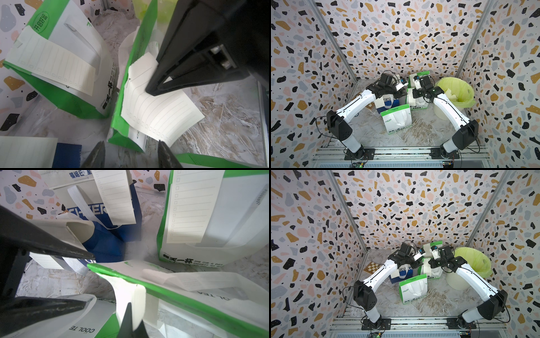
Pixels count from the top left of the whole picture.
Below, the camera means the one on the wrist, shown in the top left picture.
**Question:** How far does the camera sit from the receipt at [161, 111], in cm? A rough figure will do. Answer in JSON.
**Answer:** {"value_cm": 13}

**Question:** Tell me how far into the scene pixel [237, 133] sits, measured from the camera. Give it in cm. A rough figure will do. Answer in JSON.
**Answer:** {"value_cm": 33}

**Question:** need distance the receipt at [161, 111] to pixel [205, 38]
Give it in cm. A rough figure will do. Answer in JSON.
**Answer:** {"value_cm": 9}

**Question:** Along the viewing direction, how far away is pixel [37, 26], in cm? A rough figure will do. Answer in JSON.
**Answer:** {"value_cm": 19}

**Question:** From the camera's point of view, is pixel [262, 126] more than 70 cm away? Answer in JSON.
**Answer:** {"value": false}

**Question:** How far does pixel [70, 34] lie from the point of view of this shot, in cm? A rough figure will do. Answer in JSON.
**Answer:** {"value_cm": 24}

